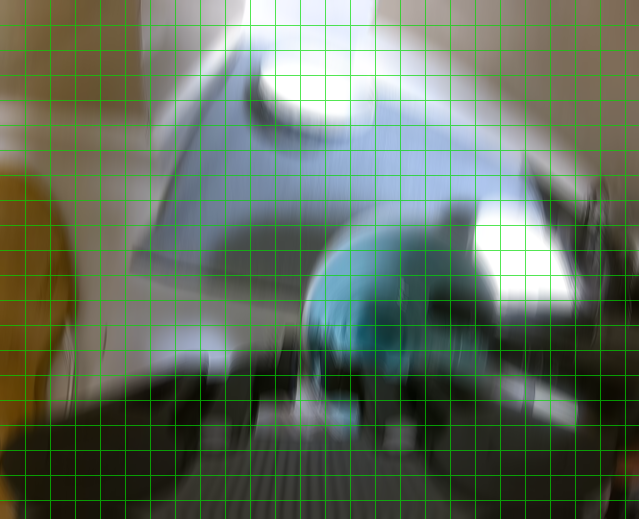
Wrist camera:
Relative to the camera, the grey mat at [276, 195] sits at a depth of 0.28 m.
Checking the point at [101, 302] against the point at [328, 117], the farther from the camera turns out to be the point at [328, 117].
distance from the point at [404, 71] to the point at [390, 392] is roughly 0.53 m
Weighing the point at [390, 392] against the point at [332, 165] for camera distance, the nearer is the point at [390, 392].
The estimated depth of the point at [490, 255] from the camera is 0.31 m.
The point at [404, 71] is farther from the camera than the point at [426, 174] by 0.09 m.
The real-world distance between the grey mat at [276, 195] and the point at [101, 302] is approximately 0.18 m.
